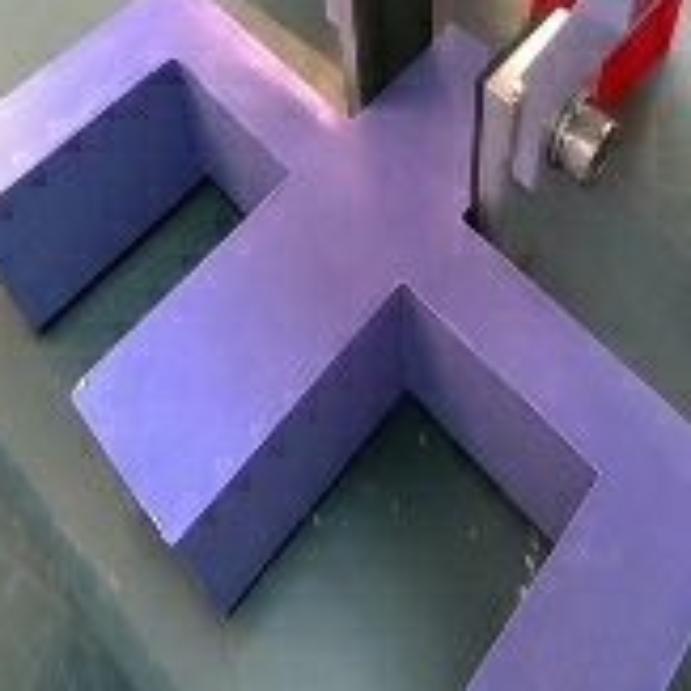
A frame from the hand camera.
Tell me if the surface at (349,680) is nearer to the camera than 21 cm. yep
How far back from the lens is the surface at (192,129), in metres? 0.176 m
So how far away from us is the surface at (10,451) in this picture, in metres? 0.153 m
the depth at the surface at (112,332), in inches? 6.5 in
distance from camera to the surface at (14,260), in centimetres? 15.8 cm
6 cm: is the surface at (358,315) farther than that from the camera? yep
